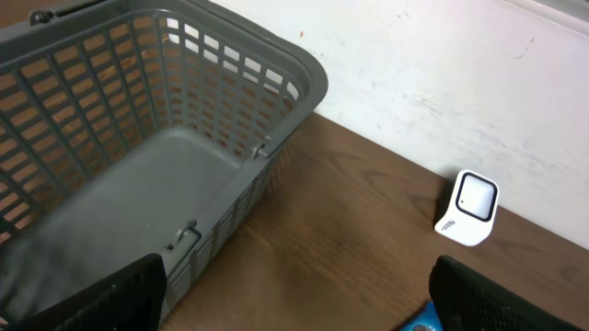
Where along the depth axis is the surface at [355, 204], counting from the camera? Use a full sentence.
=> Measured from the camera, the surface at [355, 204] is 59.4 cm away.
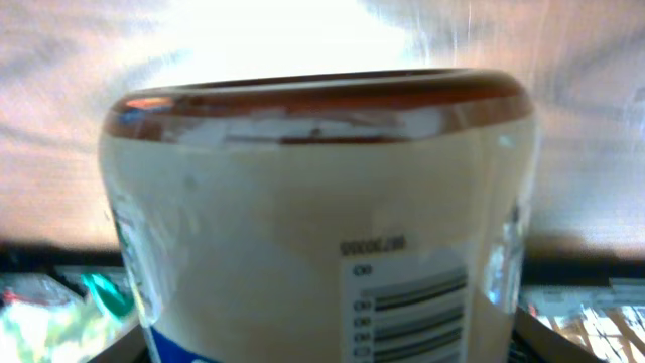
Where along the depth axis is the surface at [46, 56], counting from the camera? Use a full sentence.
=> Measured from the camera, the surface at [46, 56] is 16.6 cm away.
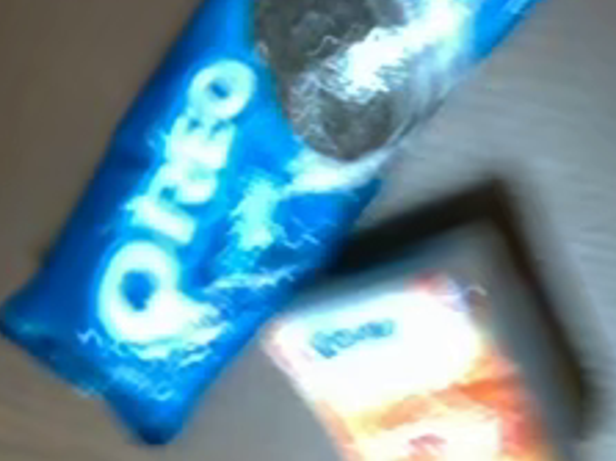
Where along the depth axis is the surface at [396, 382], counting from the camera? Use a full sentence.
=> Measured from the camera, the surface at [396, 382] is 20.7 cm away.
